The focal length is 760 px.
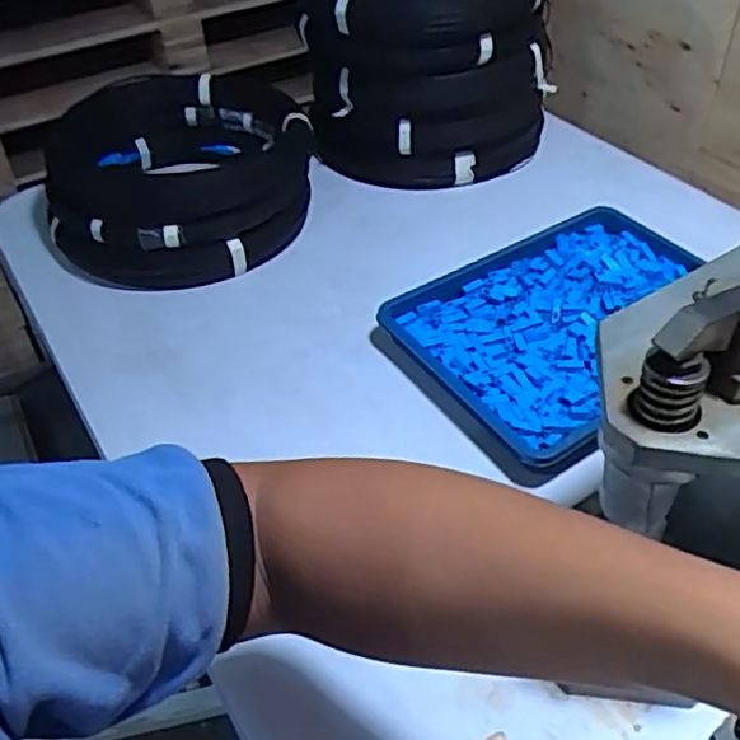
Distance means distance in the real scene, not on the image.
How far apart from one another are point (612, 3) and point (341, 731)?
0.95m

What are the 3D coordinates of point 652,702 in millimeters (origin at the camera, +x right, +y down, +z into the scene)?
(184, 216, 493)

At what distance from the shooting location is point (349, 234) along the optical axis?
89.4cm

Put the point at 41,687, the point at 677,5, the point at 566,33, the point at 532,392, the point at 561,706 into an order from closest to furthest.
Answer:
1. the point at 41,687
2. the point at 561,706
3. the point at 532,392
4. the point at 677,5
5. the point at 566,33

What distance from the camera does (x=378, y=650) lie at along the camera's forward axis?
0.34 m

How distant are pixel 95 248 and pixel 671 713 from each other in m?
0.67

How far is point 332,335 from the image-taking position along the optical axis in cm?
76.3

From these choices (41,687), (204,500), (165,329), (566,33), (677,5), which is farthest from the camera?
(566,33)

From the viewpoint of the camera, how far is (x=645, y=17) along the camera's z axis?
996 mm

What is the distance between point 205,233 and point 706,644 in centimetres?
65.5

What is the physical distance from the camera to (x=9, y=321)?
1632 millimetres

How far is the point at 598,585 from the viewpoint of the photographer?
0.25 m

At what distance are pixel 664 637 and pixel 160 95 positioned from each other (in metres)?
0.90

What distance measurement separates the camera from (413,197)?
94.9 cm

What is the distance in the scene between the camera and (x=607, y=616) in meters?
0.25

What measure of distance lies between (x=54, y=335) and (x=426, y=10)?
50.6 centimetres

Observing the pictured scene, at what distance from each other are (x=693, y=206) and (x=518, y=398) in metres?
0.48

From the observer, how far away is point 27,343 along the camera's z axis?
1680 mm

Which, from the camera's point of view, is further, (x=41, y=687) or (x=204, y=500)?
(x=204, y=500)

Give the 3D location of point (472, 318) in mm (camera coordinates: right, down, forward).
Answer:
(101, -51, 751)

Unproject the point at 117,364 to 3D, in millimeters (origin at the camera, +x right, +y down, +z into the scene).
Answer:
(-250, -6, 752)

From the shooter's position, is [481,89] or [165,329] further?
[481,89]

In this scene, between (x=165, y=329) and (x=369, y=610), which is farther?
(x=165, y=329)
